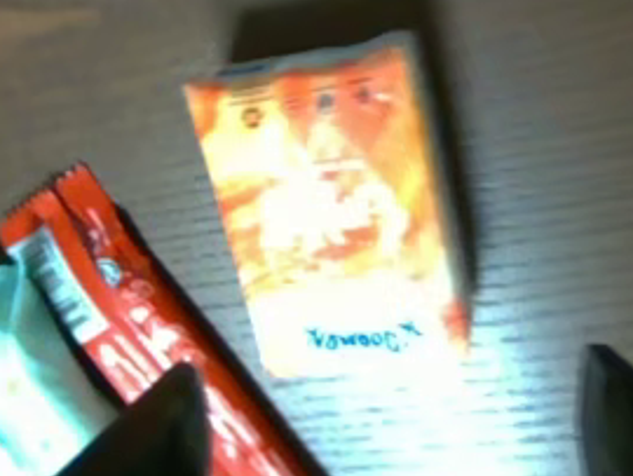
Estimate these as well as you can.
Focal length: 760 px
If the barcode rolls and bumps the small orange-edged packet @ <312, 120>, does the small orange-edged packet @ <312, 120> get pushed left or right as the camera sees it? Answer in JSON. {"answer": "right"}
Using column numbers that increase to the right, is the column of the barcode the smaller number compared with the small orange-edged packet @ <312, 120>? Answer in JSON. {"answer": "yes"}
